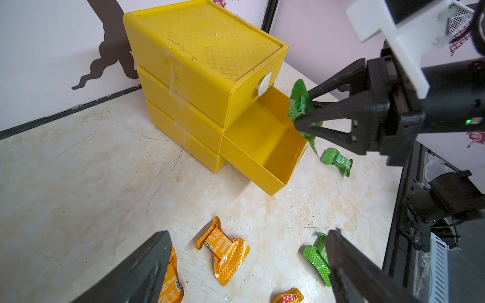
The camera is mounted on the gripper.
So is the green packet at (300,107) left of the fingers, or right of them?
Right for the green packet at (300,107).
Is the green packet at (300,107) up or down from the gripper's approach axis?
The gripper should go up.
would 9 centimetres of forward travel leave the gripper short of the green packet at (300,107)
Yes.
